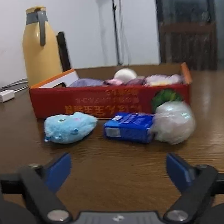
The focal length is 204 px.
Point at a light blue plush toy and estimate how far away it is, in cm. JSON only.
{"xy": [69, 126], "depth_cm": 30.3}
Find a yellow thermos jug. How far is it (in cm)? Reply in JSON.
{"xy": [40, 47], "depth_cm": 66.8}
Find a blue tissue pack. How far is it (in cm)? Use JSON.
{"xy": [129, 128], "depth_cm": 30.0}
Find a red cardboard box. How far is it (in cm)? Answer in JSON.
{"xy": [91, 99], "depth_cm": 37.3}
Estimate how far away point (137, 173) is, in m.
0.237
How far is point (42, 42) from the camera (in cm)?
65.3
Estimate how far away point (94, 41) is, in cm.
195.4
